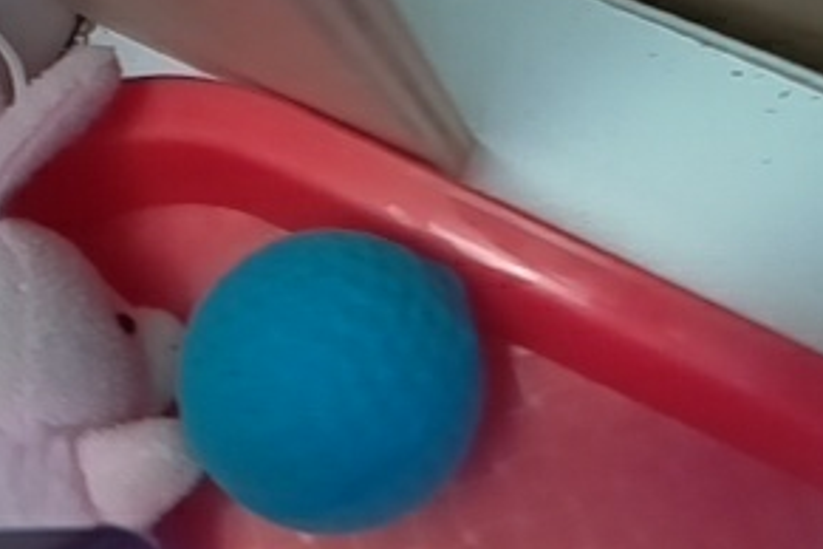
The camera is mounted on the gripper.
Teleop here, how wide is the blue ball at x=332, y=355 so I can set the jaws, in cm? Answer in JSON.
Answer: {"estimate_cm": 4}
